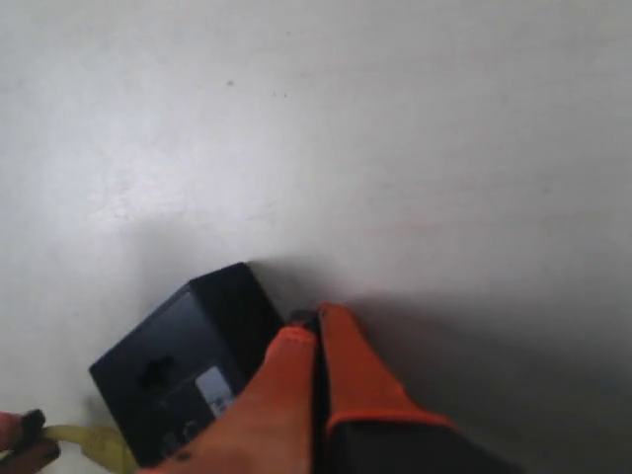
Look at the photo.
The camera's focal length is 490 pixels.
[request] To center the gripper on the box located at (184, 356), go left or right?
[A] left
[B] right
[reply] [A]
